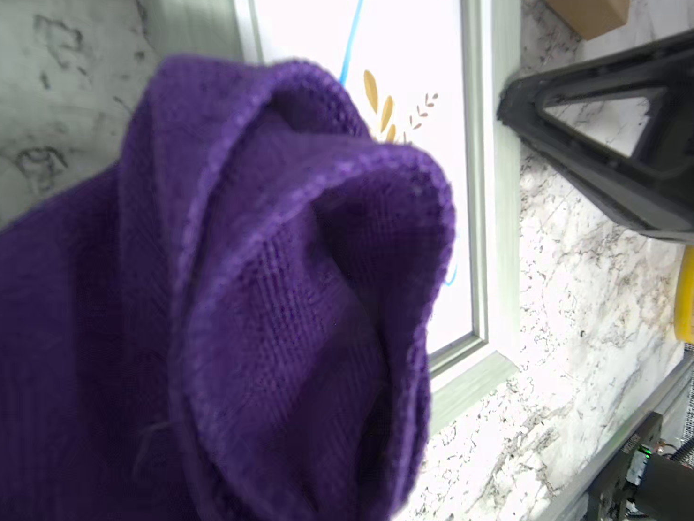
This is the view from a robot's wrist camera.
A string stretched from point x=479, y=43 to point x=397, y=31 would measure 0.042m.
Point x=572, y=394 and point x=563, y=20 are 0.255m apart.
Seen from the camera, point x=563, y=20 lies at a depth of 0.191m.
In terms of distance to the camera, between point x=607, y=74 and point x=572, y=394 the larger belongs to point x=572, y=394.
In terms of distance to the camera, between point x=512, y=439 and point x=479, y=43 the larger belongs to point x=512, y=439.
